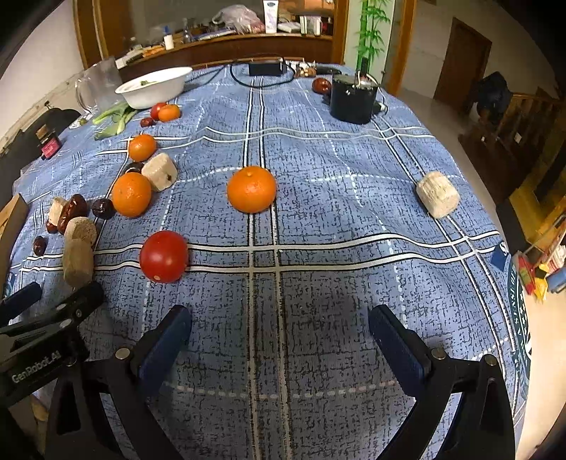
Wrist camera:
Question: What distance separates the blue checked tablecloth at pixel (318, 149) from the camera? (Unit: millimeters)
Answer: 194 mm.

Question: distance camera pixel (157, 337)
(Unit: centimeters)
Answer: 7.3 cm.

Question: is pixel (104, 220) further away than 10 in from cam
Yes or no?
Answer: No.

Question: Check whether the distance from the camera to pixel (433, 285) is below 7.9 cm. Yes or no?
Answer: No.

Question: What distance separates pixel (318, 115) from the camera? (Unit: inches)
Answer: 9.2 in.

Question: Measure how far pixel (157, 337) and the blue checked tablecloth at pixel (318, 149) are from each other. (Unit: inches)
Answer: 7.8 in.

